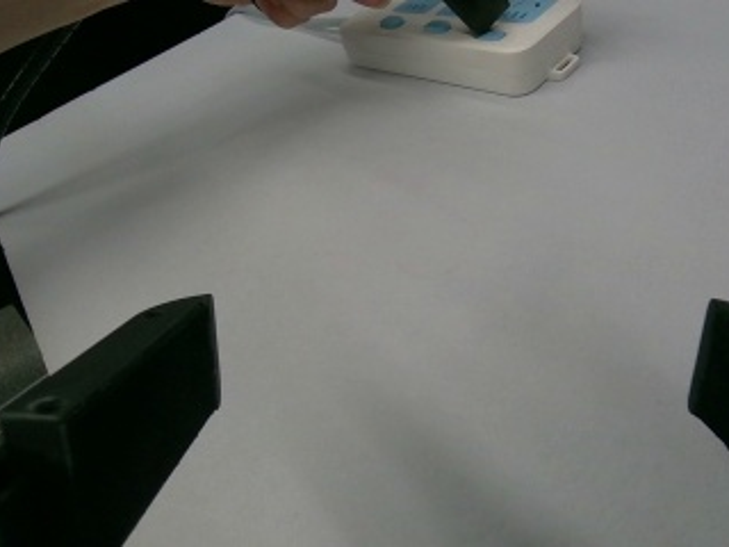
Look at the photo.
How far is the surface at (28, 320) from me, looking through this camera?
296 mm
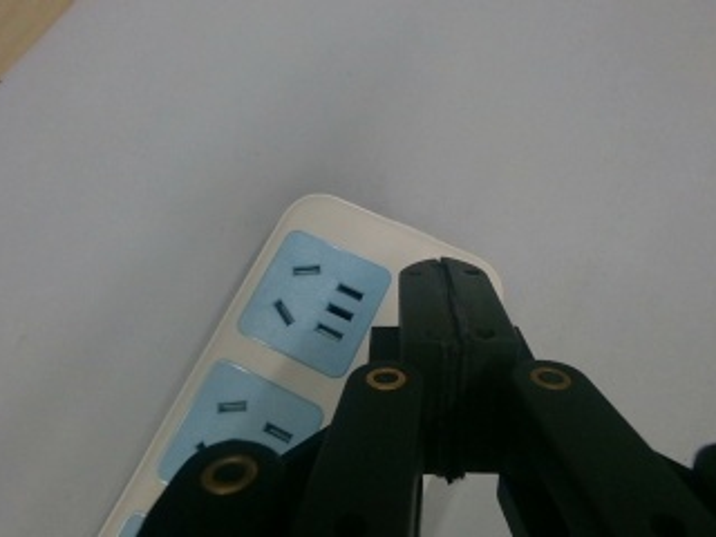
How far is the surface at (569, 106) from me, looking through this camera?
185 mm
